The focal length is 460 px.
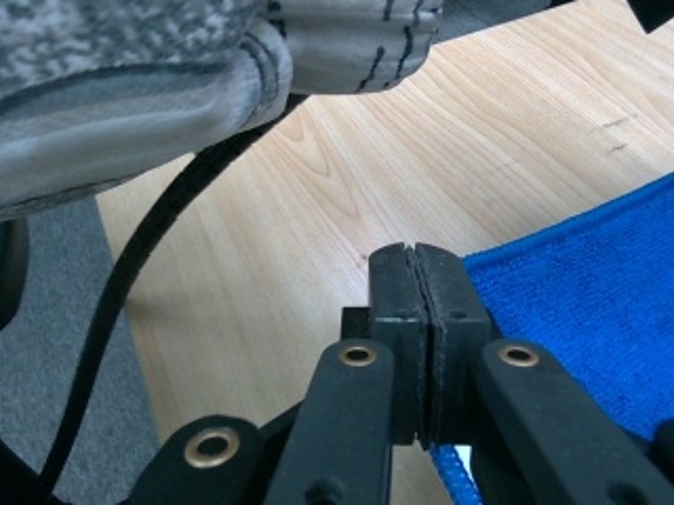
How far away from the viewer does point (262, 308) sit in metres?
0.227

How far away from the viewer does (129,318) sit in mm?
231

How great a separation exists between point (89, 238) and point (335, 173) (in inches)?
40.79

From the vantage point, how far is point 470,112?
31.1cm

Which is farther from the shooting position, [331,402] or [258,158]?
[258,158]

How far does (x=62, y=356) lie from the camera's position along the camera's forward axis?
0.943 m

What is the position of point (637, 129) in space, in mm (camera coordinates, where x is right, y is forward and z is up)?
(199, 288, 82)

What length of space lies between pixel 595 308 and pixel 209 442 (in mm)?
203

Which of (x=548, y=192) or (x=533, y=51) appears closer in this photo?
(x=548, y=192)

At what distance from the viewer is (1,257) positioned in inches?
7.51

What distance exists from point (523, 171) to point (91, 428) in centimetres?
85.0

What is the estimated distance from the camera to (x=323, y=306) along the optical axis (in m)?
0.225

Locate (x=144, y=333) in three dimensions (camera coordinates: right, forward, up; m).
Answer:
(-0.091, 0.224, -0.039)

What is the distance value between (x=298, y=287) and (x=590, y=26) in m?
0.349

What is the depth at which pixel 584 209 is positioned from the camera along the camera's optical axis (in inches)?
9.78

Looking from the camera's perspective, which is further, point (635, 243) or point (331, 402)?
point (635, 243)

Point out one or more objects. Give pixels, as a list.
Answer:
- black cable (135,261)
- sleeve (135,72)

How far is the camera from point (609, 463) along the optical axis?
47mm
